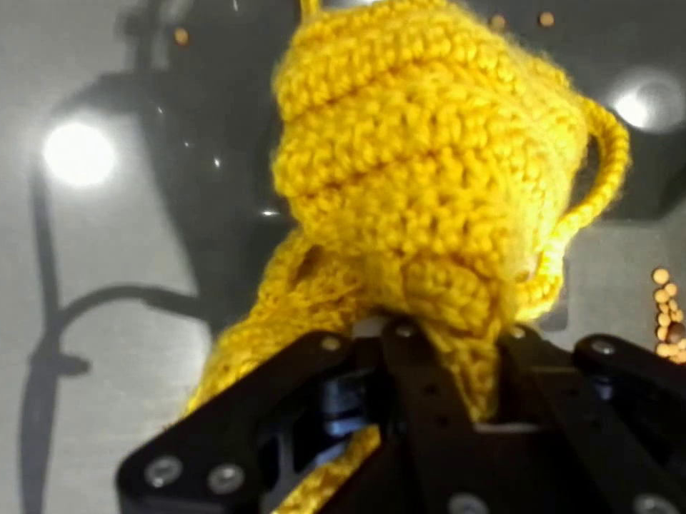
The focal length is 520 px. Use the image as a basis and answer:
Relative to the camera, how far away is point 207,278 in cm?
20.5

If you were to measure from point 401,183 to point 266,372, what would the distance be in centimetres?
5.5

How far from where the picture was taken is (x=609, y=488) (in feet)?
0.242

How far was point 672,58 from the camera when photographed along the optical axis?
0.223 m

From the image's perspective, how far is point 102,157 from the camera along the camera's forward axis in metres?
0.200

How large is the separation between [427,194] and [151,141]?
0.124 meters

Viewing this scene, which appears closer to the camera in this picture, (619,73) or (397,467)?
(397,467)

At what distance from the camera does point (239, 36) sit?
203 mm

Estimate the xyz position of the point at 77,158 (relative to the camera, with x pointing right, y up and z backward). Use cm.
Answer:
(-10.1, 3.7, -19.9)

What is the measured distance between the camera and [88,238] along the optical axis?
0.658 feet

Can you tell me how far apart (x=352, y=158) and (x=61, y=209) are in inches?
5.13

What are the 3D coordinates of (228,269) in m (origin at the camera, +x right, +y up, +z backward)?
(-0.045, -0.005, -0.205)

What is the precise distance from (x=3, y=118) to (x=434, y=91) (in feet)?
0.541

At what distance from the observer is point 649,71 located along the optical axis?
0.729 feet

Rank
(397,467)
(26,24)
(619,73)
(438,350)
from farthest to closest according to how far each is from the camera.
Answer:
(619,73) → (26,24) → (438,350) → (397,467)

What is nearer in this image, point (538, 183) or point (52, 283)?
point (538, 183)

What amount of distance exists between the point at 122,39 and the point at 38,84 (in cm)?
3.6

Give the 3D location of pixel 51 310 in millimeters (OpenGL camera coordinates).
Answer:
(-112, -21, -200)

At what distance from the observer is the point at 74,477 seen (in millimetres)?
203

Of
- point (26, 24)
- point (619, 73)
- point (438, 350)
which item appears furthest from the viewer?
point (619, 73)

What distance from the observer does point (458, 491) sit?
0.071 meters

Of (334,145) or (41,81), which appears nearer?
(334,145)

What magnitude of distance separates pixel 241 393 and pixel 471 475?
0.154ft
